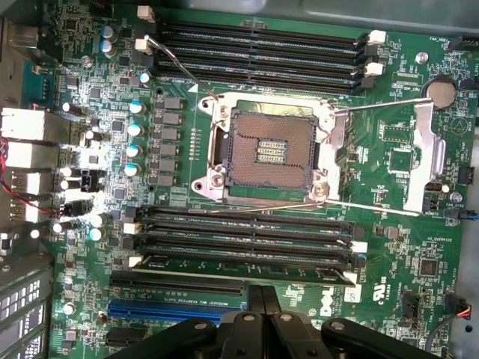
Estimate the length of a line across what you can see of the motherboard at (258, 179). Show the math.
Physical span ~ 29.7 cm
Edges: (51, 179), (472, 179)
Apparent span = 472 - 51 = 421 px
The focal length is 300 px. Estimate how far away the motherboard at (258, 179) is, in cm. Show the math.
Depth = focal length * physical span / apparent span = 300 * 29.7 / 421 = 21.2 cm
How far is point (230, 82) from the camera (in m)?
0.203
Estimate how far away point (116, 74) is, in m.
0.201
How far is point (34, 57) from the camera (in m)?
0.189
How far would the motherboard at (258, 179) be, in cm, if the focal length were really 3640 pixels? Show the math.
Depth = focal length * physical span / apparent span = 3640 * 29.7 / 421 = 256.8 cm
